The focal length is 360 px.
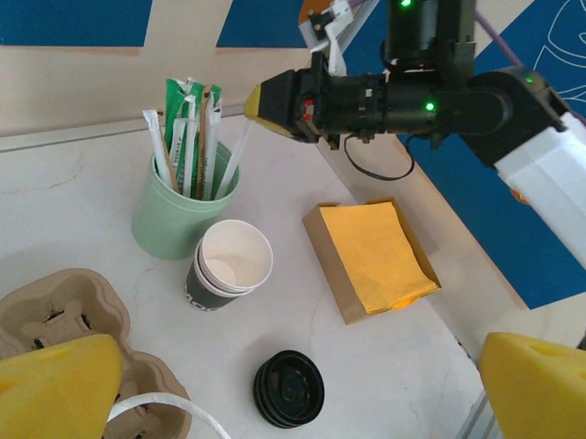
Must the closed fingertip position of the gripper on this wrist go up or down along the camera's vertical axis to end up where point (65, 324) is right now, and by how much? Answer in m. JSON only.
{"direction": "down", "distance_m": 0.077}

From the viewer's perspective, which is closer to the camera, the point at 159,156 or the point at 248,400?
the point at 159,156

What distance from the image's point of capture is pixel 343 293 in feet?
1.945

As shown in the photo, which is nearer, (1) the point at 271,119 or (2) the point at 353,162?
(1) the point at 271,119

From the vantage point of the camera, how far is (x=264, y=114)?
1.177 feet

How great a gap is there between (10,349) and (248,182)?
420mm

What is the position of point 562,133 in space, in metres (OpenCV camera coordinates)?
(0.195, -0.062, 0.259)

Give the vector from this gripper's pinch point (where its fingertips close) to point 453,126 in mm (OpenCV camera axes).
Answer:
(127, -109, 194)

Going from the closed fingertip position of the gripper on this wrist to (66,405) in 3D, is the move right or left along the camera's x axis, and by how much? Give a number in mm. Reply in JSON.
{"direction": "left", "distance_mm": 49}

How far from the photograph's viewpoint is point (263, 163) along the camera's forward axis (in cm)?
69.7

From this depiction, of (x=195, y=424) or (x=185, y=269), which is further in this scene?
(x=185, y=269)

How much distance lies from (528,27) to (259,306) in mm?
585

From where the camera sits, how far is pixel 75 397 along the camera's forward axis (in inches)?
3.05

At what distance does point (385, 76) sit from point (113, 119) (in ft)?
1.548

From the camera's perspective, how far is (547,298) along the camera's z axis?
630mm

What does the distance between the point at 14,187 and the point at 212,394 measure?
368 millimetres

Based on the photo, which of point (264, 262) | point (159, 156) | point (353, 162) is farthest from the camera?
point (353, 162)

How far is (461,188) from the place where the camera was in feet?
2.229

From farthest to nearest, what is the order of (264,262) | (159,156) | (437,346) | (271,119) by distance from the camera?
(437,346) → (264,262) → (159,156) → (271,119)

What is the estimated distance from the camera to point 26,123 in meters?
0.507

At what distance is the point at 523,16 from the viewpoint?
1.768ft

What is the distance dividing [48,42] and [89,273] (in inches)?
11.42

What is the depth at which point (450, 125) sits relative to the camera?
28.9 centimetres

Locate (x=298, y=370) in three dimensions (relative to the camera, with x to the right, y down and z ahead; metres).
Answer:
(0.007, 0.205, 0.485)

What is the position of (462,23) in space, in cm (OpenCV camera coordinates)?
(13.5, -15.7, 28.5)

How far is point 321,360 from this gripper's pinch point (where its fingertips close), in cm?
48.6

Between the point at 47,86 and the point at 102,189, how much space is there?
15.2 centimetres
